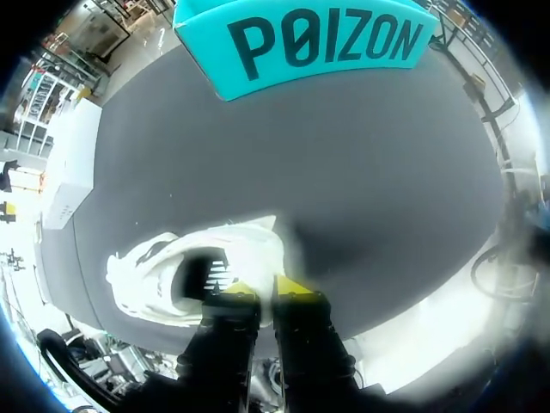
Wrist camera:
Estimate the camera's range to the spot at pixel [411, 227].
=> 7.6 inches
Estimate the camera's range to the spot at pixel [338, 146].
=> 8.5 inches
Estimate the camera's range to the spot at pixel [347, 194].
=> 8.3 inches
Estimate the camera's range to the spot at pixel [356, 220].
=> 8.2 inches
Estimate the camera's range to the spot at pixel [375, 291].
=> 7.7 inches
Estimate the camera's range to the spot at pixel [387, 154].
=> 8.1 inches
